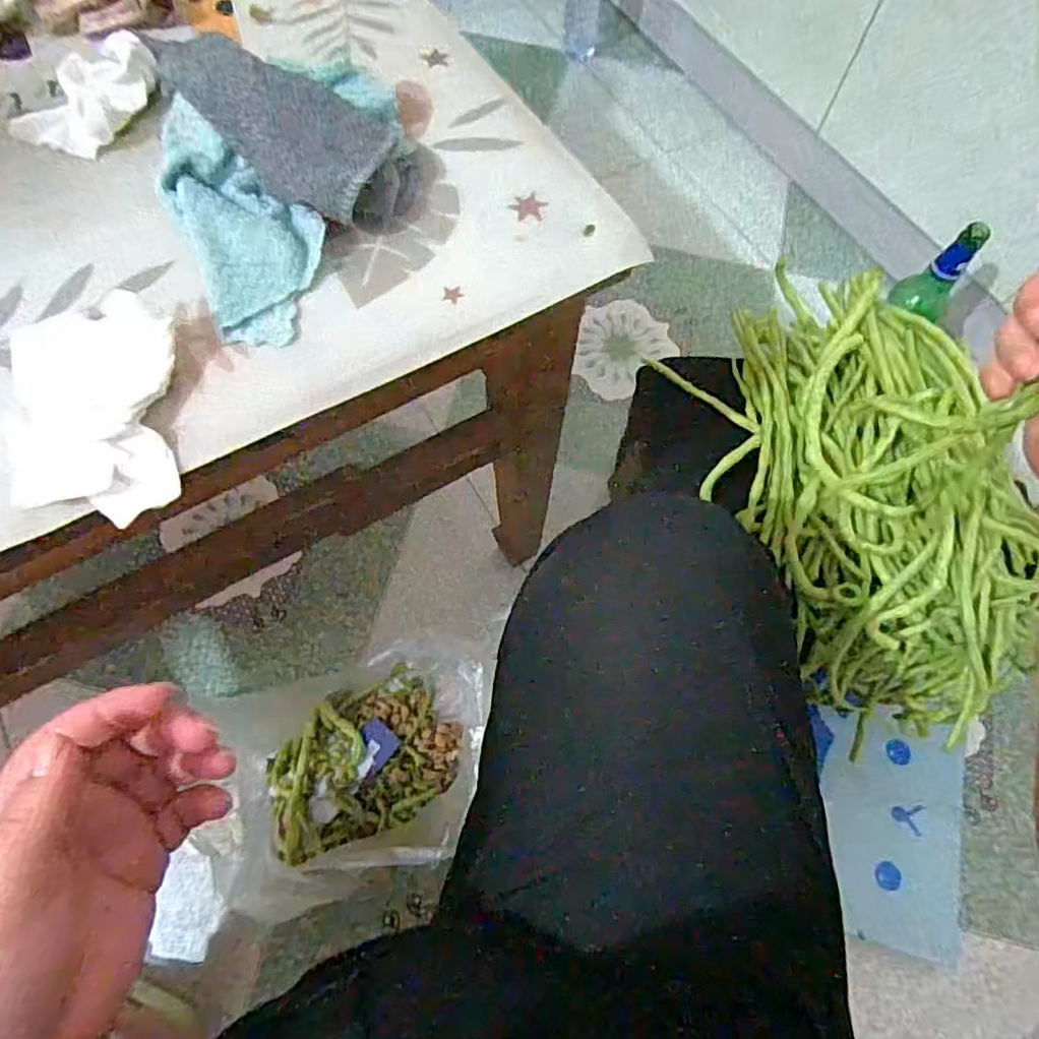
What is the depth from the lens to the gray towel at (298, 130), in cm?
33.5
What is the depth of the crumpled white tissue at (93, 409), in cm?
28.5
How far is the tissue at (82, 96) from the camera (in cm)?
35.7
